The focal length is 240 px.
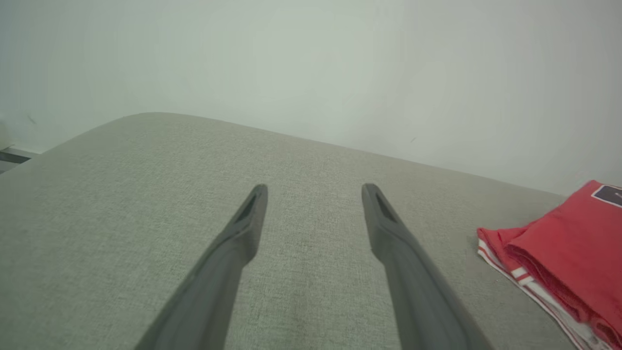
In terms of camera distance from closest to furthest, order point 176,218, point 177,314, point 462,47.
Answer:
point 177,314 < point 176,218 < point 462,47

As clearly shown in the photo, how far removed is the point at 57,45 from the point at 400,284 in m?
0.814

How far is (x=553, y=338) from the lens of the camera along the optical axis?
19.6 cm

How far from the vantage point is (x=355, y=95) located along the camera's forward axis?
552 millimetres

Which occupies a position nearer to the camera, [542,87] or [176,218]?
[176,218]

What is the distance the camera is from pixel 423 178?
15.53 inches

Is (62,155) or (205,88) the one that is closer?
(62,155)

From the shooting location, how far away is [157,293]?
16.5 centimetres

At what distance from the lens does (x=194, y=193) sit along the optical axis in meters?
0.249

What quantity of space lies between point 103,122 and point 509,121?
103.5 centimetres

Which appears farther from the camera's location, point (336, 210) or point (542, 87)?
point (542, 87)

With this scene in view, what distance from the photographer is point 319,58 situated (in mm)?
512

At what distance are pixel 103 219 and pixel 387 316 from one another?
0.258m

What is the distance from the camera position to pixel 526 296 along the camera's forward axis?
0.736 feet

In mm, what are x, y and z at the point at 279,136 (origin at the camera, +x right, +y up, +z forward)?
(-58, 88, 426)

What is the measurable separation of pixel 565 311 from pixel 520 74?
1.737 ft

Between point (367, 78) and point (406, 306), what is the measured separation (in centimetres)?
55.3

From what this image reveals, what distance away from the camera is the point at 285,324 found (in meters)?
0.168

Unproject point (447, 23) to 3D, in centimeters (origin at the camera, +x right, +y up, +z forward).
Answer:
(27.9, 33.4, 47.0)

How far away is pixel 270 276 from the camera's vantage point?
0.193 metres

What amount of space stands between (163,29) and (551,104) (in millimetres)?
913

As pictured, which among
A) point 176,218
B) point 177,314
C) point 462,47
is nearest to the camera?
point 177,314

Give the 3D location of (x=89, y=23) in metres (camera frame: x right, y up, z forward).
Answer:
(-0.479, 0.349, 0.472)
